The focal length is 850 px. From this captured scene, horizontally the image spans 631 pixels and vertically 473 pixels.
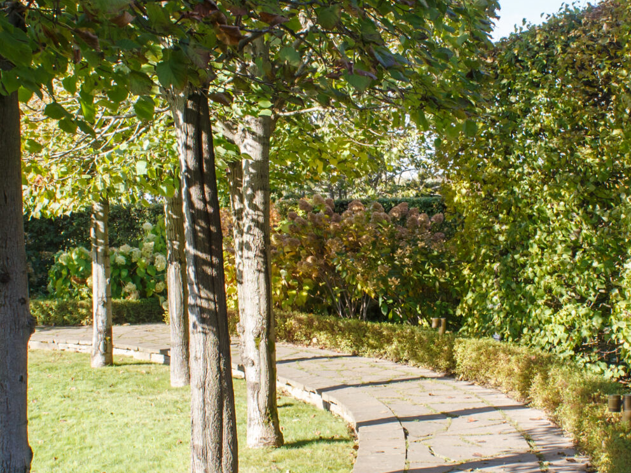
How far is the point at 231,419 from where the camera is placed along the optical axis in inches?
235

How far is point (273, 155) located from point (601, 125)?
377 cm

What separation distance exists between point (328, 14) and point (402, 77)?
0.77 meters

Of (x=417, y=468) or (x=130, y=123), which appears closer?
(x=417, y=468)

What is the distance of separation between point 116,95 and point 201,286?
2786 millimetres

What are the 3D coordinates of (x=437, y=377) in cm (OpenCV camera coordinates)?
(165, 189, 1126)

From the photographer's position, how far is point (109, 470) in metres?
7.68

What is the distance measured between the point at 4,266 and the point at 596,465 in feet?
15.5

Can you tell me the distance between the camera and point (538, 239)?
10.1 meters

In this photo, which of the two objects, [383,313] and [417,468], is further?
[383,313]

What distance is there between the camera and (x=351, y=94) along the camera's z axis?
726 centimetres

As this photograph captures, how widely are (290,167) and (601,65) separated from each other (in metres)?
4.64

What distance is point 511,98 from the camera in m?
10.9

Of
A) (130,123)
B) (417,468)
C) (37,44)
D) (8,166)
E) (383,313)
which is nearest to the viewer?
(37,44)

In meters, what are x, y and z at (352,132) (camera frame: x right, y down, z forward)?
(0.44, -1.20, 9.87)

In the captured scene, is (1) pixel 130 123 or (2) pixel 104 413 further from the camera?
(2) pixel 104 413

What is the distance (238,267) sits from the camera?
822 cm

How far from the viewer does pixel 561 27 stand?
10.8m

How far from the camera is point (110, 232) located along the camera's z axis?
22330 millimetres

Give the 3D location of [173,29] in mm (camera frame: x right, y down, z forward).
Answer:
(-524, -777, 3251)

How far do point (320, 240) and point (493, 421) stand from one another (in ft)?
21.6

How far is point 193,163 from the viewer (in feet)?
19.4

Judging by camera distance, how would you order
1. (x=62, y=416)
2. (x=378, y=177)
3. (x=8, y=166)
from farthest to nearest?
(x=378, y=177), (x=62, y=416), (x=8, y=166)
